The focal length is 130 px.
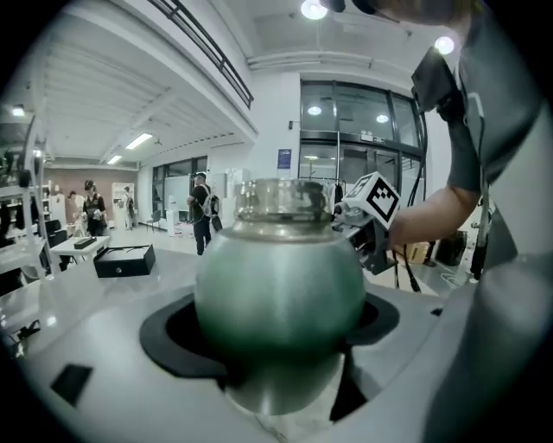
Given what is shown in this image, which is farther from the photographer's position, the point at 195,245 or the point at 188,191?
the point at 188,191

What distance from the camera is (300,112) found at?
2.669 m

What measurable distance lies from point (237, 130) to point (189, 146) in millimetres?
2313

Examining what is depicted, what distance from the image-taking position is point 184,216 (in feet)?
13.382

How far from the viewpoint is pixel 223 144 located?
10.219ft

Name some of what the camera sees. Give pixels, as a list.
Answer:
- black box (123, 260)

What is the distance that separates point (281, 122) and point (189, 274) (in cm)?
348.4

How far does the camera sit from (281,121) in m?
2.742

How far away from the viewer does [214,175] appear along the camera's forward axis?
2850mm

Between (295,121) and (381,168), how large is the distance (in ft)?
7.975

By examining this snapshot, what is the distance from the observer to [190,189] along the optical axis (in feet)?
12.719

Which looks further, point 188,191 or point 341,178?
point 188,191

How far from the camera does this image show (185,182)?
3.906 meters

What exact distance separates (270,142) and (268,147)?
0.453 feet

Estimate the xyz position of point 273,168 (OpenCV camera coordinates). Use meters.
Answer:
(-0.052, -1.190, 2.939)

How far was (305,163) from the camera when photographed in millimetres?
3076

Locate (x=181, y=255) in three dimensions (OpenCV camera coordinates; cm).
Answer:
(-48.0, 18.8, 57.3)

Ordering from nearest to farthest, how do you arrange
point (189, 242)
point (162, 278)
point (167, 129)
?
point (162, 278)
point (167, 129)
point (189, 242)
